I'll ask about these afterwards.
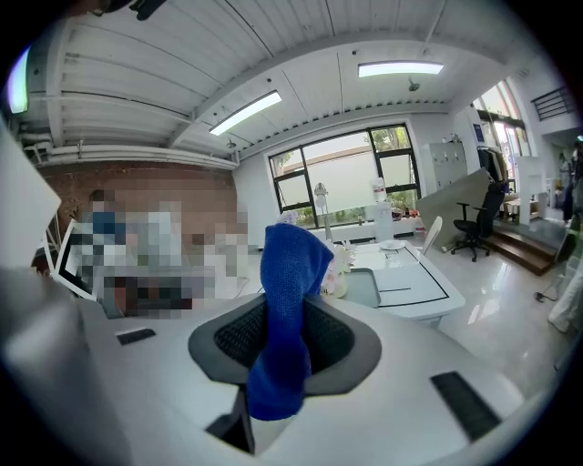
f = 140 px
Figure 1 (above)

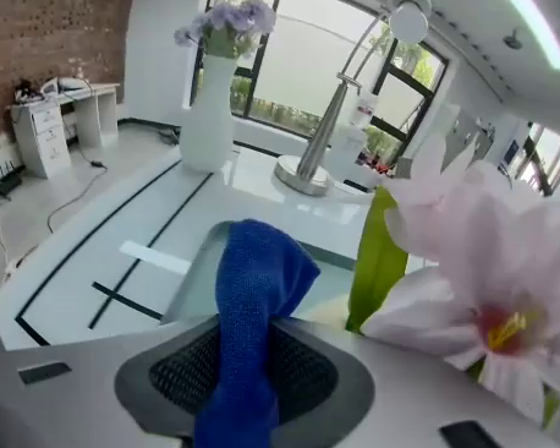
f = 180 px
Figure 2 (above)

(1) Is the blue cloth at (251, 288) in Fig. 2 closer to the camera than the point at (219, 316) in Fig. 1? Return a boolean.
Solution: false
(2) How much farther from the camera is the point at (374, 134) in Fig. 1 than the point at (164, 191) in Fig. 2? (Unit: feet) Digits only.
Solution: 7.5
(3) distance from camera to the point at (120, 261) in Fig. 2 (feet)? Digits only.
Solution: 0.5
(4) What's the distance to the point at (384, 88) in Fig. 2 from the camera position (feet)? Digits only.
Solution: 7.8
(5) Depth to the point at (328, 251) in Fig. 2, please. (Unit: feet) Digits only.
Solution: 0.9
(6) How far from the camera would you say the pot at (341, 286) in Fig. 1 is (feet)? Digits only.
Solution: 1.4
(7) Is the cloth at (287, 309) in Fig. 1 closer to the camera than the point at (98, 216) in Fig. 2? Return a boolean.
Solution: true
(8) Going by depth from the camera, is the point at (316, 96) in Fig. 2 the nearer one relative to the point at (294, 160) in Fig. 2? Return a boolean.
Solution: false
